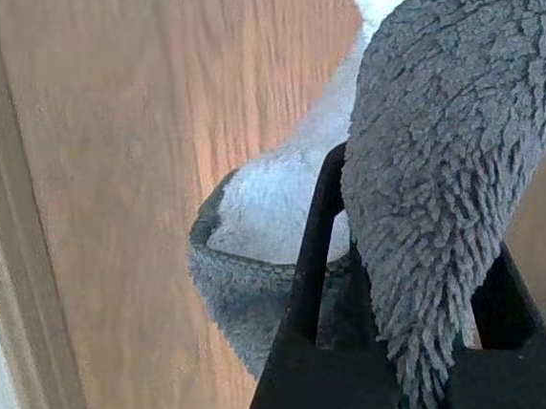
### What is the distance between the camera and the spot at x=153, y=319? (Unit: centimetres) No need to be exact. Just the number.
59

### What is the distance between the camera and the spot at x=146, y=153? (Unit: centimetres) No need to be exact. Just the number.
51

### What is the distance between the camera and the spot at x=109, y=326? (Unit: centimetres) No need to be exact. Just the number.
60

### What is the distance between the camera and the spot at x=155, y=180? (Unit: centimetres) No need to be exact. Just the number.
52

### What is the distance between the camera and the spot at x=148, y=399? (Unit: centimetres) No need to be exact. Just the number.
65

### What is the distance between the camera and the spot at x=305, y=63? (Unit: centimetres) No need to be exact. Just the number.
46

